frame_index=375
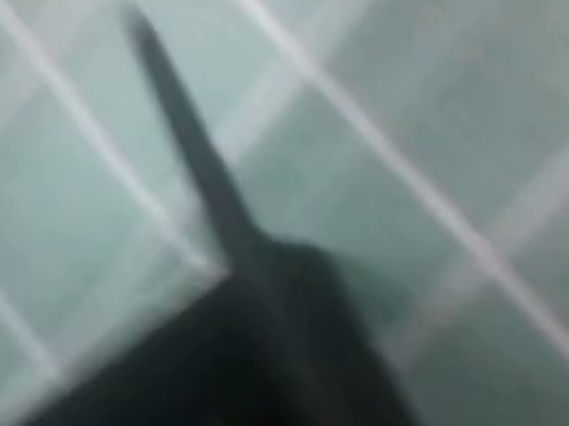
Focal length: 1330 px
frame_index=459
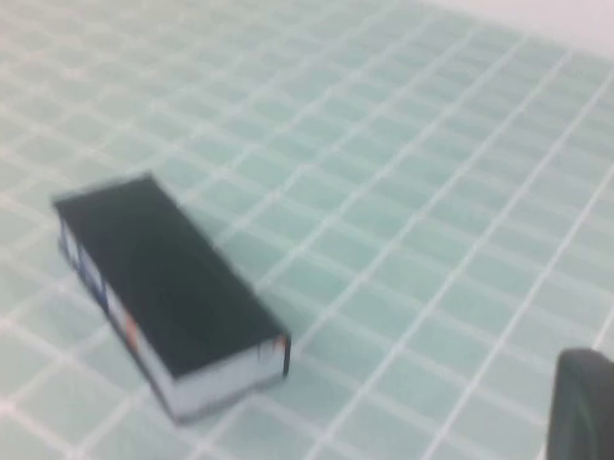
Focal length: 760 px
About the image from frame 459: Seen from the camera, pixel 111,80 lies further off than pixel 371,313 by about 24.2 centimeters.
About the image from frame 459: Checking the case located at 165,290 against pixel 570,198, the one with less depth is the case located at 165,290.
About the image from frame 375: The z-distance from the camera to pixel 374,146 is 26.9 centimeters.
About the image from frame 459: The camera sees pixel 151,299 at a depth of 42.9 centimeters.
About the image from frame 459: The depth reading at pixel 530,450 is 41.7 centimeters.
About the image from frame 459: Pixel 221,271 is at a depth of 44.9 centimeters.
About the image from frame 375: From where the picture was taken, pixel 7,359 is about 31.1 centimeters away.
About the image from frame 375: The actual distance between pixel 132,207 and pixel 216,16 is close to 4.5 centimeters.
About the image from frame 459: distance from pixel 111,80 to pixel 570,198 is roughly 43.3 centimeters
